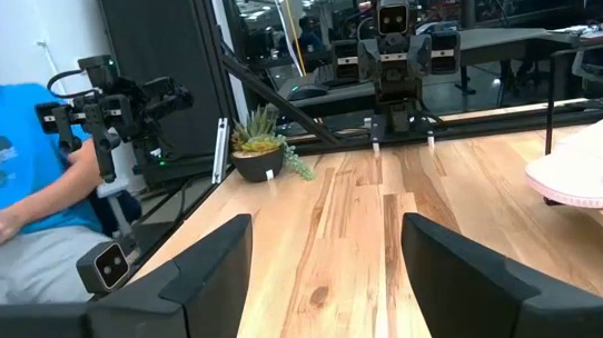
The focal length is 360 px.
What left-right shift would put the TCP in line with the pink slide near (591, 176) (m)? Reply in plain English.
The side offset from the fingertips to the pink slide near (591, 176) works out to 0.282 m right.
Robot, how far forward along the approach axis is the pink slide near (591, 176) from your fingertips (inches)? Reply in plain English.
Measured along the approach axis, the fingertips are short of the pink slide near (591, 176) by 9.3 in.
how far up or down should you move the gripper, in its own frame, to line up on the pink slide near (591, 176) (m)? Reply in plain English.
The up/down offset of the pink slide near (591, 176) from the tool axis, in the gripper's frame, is 0.079 m down.
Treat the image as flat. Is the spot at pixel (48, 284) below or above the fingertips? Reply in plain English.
The spot at pixel (48, 284) appears below the fingertips in the image.
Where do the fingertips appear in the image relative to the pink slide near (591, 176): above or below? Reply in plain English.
The fingertips appear below the pink slide near (591, 176) in the image.
